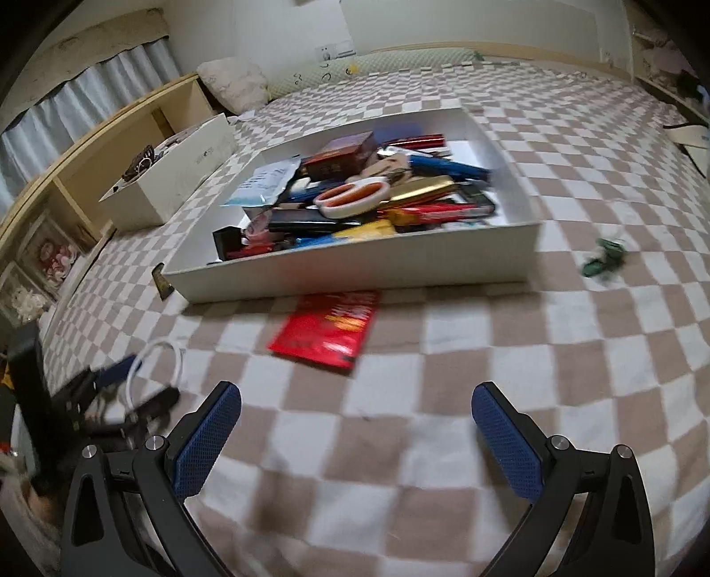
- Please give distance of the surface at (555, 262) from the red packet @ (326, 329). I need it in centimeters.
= 17
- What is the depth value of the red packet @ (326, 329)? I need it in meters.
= 0.17
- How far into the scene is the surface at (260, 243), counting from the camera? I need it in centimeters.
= 23
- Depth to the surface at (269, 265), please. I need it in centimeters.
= 18
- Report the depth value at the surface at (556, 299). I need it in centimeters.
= 14
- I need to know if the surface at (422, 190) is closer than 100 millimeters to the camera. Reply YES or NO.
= NO
